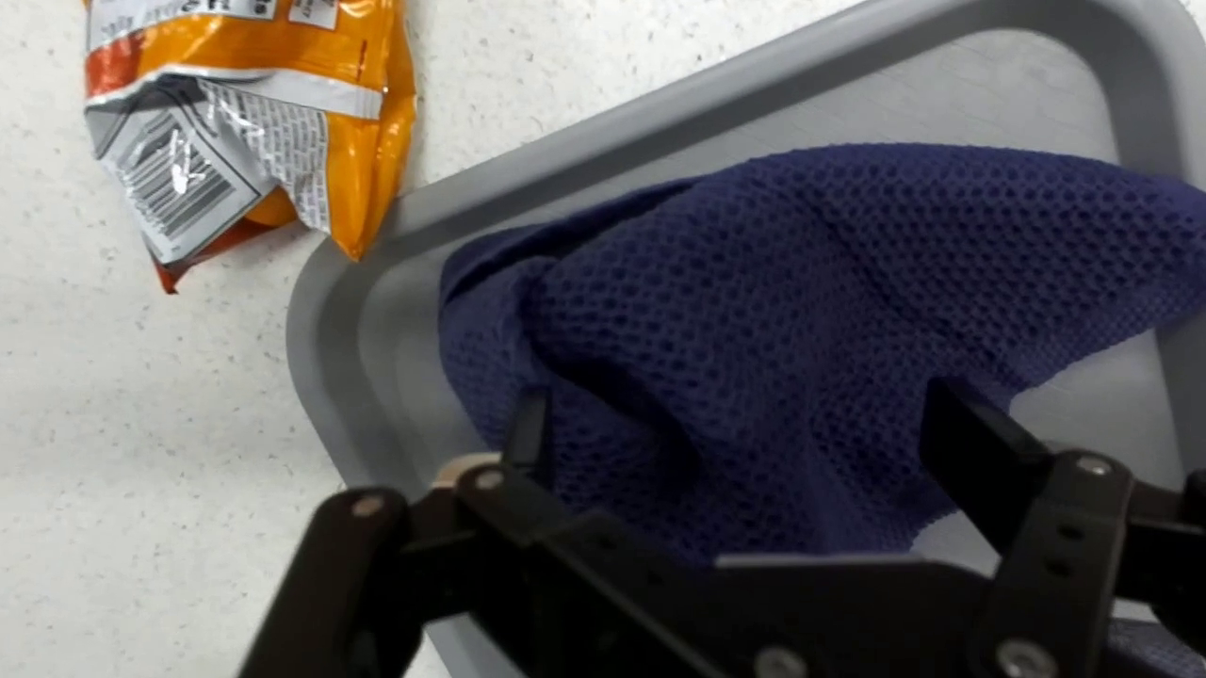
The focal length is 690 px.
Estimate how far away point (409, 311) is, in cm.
25.3
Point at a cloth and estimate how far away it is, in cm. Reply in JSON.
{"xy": [774, 283], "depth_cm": 17.8}
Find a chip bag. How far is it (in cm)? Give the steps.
Position in the image: (274, 103)
Edge pixels: (93, 146), (409, 146)
Span in pixels = 409 - 93 = 316 px
True span ~ 9.3 cm
Depth = focal length * true span / span in pixels = 690 * 9.3 / 316 = 20.3 cm
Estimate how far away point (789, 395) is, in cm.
17.8
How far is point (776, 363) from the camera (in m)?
0.17
